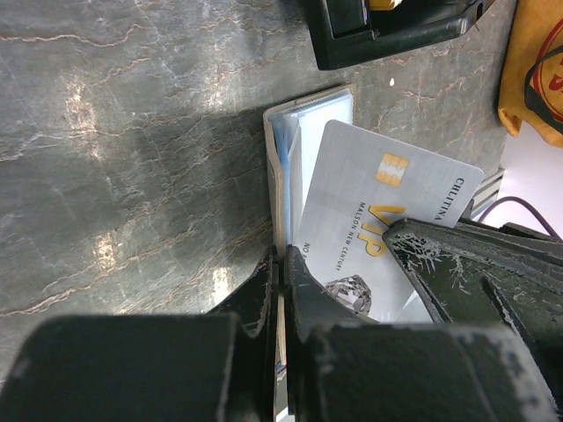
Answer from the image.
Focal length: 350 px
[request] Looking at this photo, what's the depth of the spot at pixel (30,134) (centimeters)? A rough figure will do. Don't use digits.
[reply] Twelve centimetres
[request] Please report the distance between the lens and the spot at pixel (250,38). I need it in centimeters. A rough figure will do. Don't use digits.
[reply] Seventeen centimetres
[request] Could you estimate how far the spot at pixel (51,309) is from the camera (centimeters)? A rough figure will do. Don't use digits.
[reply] Fourteen centimetres
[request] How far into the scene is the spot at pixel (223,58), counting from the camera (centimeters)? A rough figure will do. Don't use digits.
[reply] Sixteen centimetres
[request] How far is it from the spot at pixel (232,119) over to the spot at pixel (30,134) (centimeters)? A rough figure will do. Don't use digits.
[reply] Nine centimetres
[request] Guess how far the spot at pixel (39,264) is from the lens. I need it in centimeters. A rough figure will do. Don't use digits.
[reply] Thirteen centimetres
